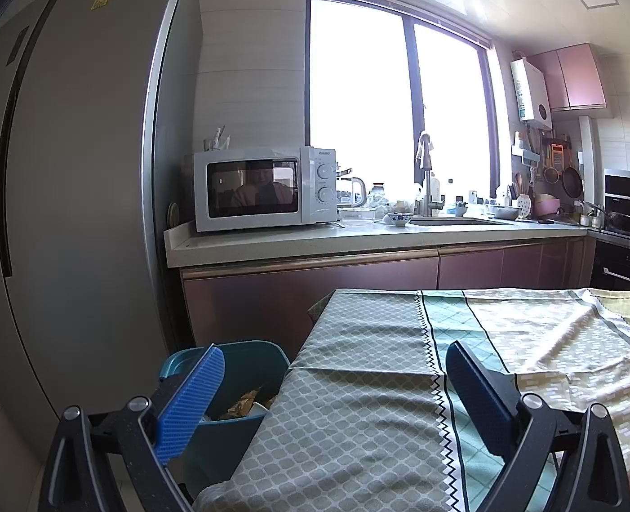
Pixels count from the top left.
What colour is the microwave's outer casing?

White

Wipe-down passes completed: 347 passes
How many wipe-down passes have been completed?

347 passes

I wonder if the spot at pixel (362, 141) is further away from the camera than the spot at pixel (218, 282). Write 1 for yes and 0 for no.

1

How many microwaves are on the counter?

One

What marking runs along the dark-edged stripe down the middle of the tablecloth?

It has a black zigzag line running along it.

